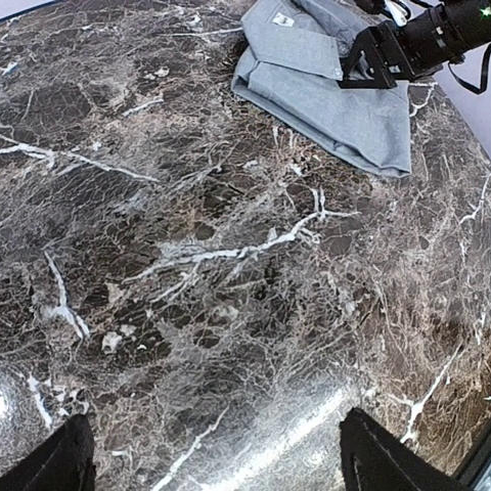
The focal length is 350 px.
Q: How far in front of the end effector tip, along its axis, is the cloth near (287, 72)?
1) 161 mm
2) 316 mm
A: 2)
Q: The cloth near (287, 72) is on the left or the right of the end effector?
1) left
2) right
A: 2)
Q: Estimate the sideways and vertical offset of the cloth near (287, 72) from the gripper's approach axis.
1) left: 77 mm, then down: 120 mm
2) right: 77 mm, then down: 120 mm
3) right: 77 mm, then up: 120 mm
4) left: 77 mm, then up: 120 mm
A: 3)
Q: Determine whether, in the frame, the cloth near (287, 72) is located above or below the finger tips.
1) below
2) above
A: 2)
